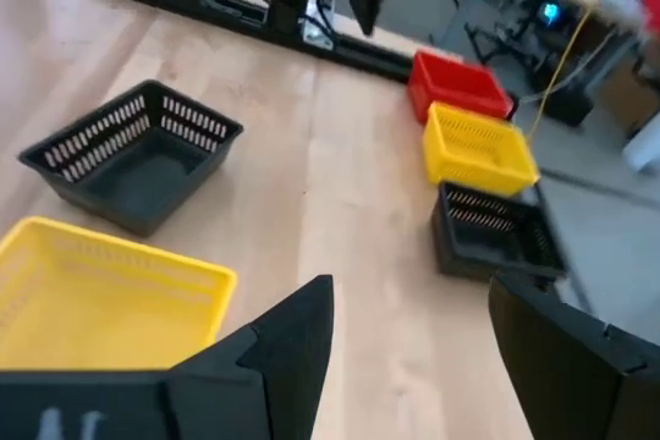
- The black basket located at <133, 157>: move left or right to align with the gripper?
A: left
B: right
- B
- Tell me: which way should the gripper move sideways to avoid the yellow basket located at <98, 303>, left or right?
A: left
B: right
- B
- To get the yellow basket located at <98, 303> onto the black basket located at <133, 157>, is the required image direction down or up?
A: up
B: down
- A
